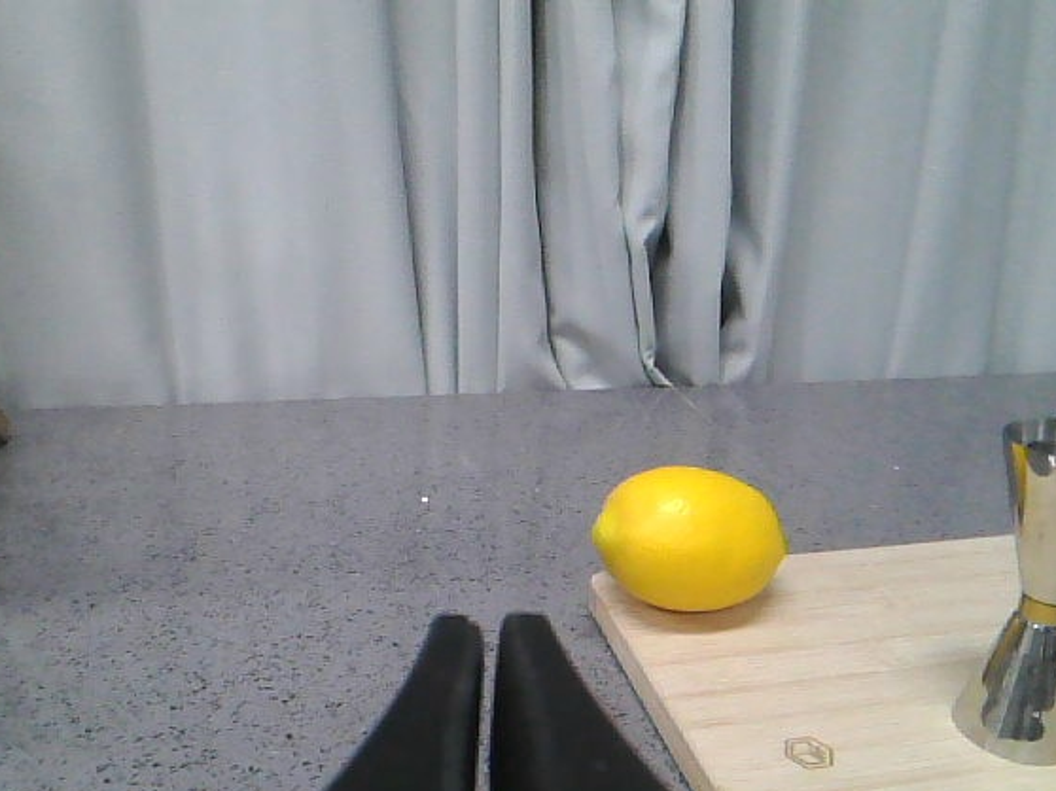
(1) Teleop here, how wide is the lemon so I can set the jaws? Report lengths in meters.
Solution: 0.083 m
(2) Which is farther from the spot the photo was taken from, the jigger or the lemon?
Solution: the lemon
